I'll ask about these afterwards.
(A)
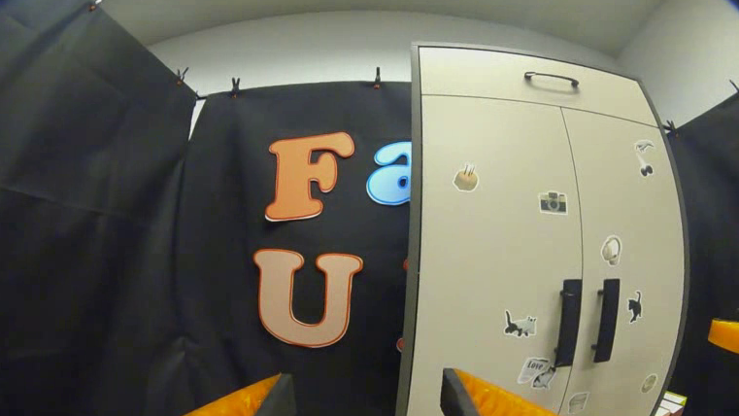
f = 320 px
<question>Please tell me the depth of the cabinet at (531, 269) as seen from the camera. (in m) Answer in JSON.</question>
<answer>{"value_m": 0.399}</answer>
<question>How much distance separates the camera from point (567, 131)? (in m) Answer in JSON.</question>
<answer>{"value_m": 0.452}</answer>
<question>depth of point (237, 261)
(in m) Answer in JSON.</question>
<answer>{"value_m": 0.922}</answer>
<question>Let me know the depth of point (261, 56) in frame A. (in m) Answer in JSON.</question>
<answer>{"value_m": 1.741}</answer>
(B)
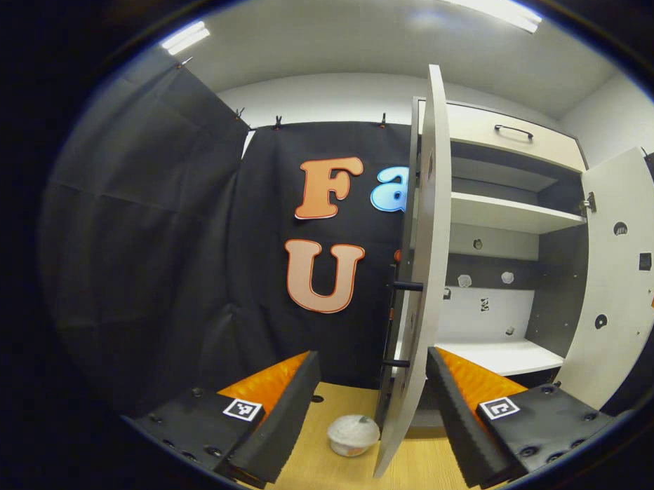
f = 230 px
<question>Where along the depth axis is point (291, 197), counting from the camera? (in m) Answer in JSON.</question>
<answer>{"value_m": 0.804}</answer>
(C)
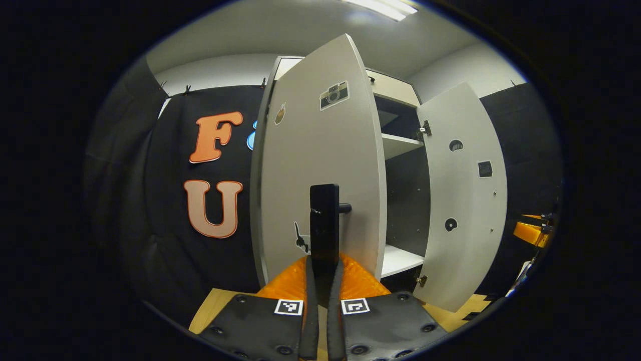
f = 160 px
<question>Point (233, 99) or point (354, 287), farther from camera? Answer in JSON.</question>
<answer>{"value": "point (233, 99)"}</answer>
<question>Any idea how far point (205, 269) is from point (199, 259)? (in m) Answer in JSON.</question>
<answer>{"value_m": 0.064}</answer>
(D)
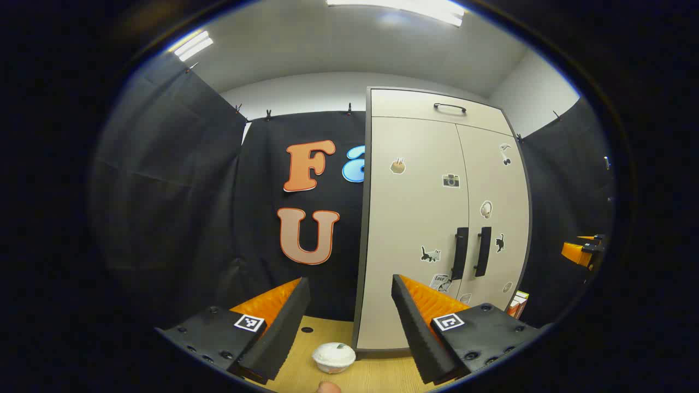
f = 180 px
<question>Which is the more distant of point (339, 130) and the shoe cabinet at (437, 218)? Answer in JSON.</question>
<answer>{"value": "point (339, 130)"}</answer>
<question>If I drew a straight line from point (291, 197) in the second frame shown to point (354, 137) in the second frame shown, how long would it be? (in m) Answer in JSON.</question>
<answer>{"value_m": 0.351}</answer>
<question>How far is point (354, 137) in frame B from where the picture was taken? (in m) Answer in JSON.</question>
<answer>{"value_m": 0.770}</answer>
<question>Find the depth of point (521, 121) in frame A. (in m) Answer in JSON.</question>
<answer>{"value_m": 0.468}</answer>
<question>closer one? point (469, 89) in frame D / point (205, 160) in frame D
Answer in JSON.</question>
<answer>{"value": "point (205, 160) in frame D"}</answer>
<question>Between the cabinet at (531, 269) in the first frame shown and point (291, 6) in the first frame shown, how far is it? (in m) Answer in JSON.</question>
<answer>{"value_m": 2.421}</answer>
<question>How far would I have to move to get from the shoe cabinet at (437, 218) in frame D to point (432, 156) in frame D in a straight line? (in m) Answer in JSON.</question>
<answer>{"value_m": 0.182}</answer>
